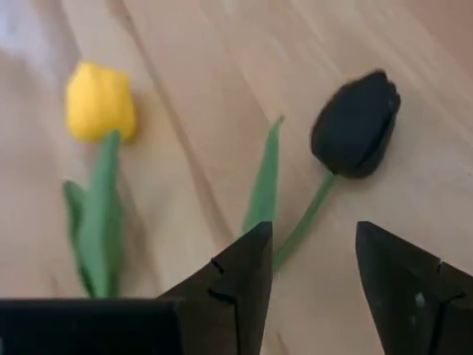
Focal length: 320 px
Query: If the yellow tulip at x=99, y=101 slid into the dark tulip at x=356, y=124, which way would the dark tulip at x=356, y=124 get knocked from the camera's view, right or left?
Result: right
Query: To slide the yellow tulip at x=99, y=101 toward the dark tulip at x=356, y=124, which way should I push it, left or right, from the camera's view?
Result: right
